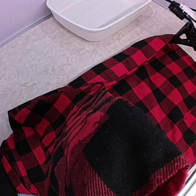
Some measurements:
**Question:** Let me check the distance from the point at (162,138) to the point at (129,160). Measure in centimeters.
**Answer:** 1.7 cm

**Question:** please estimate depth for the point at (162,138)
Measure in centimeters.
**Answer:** 7.7 cm

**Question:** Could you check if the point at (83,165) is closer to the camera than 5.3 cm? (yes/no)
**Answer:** No

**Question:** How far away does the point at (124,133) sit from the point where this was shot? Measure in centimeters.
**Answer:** 8.4 cm

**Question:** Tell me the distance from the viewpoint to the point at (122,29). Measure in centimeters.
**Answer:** 67.6 cm

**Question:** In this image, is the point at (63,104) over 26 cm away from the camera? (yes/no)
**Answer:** Yes

